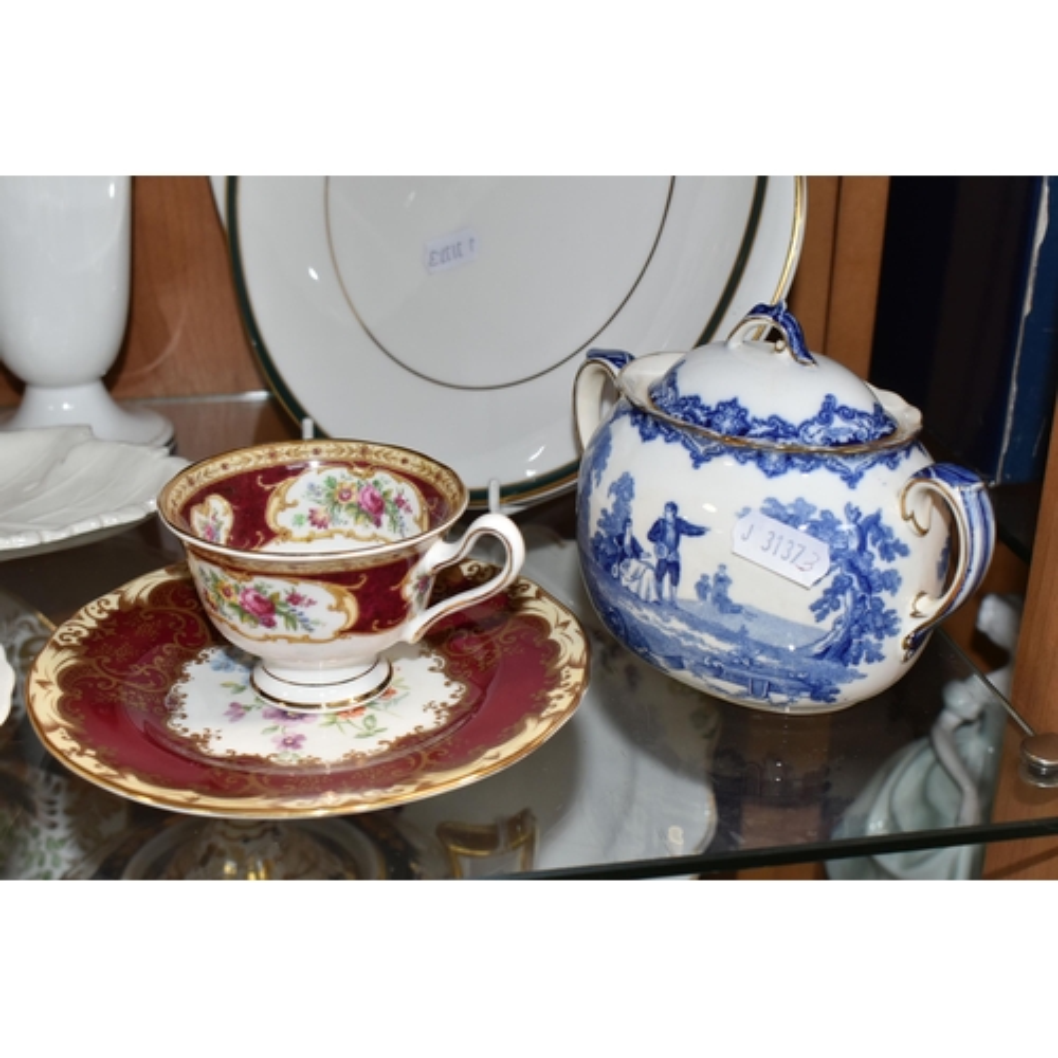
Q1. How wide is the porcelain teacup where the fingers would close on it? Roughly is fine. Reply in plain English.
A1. Approximately 0.09 m.

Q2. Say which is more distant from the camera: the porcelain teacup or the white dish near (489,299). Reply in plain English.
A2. The more distant is the white dish.

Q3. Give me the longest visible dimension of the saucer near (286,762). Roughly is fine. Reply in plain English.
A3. I'd say 0.15 m.

